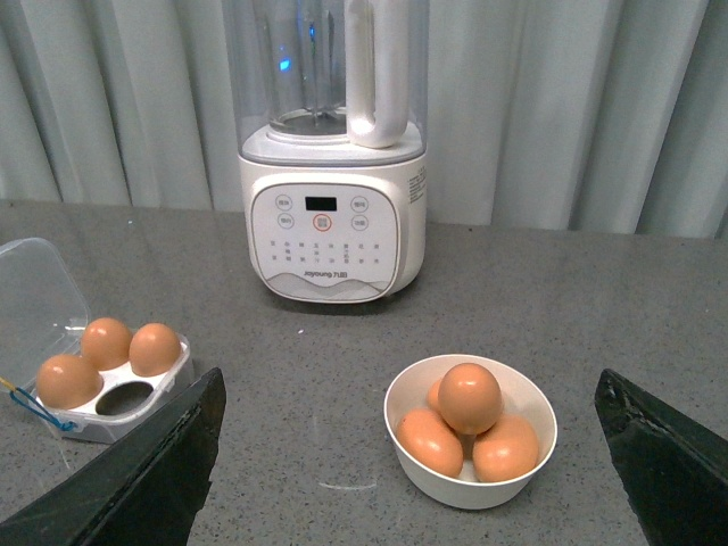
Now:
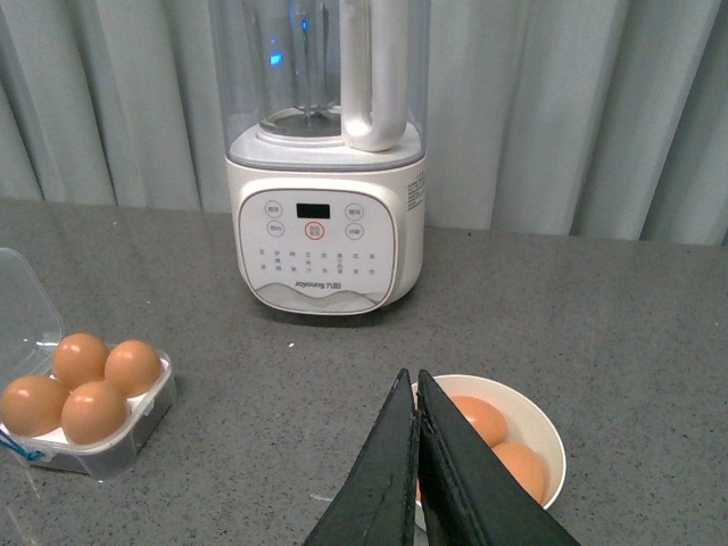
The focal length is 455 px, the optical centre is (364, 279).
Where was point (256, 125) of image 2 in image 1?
[267, 125]
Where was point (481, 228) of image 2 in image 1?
[482, 223]
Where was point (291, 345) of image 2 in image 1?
[301, 331]
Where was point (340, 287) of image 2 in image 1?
[346, 276]
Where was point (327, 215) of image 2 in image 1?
[334, 208]
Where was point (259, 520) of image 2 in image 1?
[274, 484]
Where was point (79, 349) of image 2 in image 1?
[105, 332]
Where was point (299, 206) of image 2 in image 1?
[308, 199]
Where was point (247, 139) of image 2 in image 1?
[258, 138]
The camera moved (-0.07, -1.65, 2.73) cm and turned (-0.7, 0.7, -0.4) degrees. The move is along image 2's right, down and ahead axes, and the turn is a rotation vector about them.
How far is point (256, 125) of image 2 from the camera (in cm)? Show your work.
In image 1: (267, 125)
Lens distortion: small
Corrected for the turn = (267, 125) rotated by (0.7, -0.7, 0.4) degrees = (262, 118)
Shift in y = 118 - 125 = -7 px, too small to triangulate
Estimated depth: about 45.7 cm
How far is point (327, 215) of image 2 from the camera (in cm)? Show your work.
In image 1: (334, 208)
Lens distortion: small
Corrected for the turn = (334, 208) rotated by (0.7, -0.7, 0.4) degrees = (329, 202)
Shift in y = 202 - 215 = -13 px
Pixels from centre = 202 - 279 = -77 px
Depth = (focal length * move down - pixels from centre * move ahead) / shift = (455 * (-1.65) - (-77) * 2.73) / (-13) = (-750.75 - (-210.21)) / (-13) = -540.54 / (-13) = 41.6 cm
